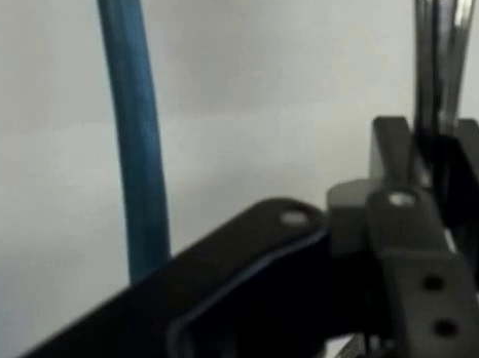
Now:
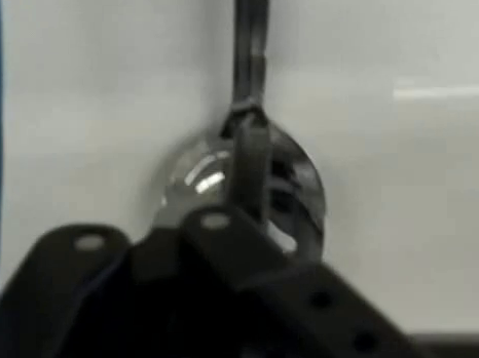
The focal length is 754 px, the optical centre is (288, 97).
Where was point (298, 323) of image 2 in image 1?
on the gripper
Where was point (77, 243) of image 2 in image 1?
on the gripper
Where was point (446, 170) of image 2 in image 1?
out of view
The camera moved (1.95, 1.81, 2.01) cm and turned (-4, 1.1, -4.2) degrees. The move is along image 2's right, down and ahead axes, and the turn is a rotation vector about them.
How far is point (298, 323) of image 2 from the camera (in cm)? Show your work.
Same point in image 1: it moves with the camera, so can't triangulate
Depth by eye ~ 8.9 cm
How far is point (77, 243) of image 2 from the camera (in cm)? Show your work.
Same point in image 1: it moves with the camera, so can't triangulate
Depth by eye ~ 11.2 cm
